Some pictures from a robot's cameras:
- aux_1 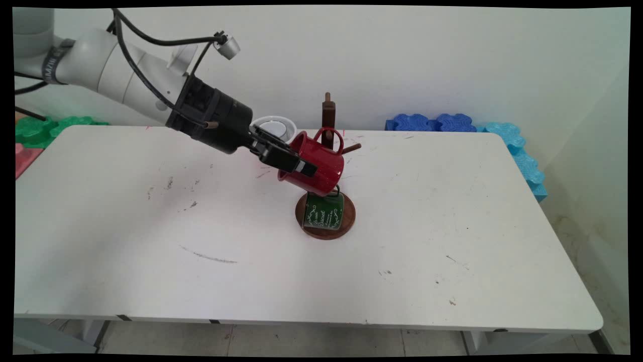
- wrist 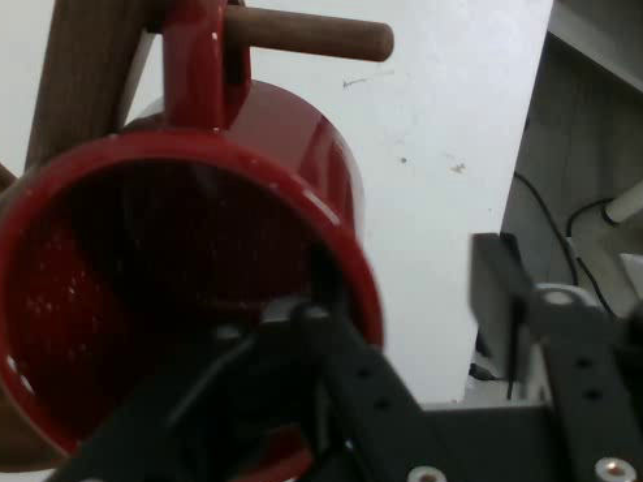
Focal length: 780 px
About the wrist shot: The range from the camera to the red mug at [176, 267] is 25.3 centimeters.
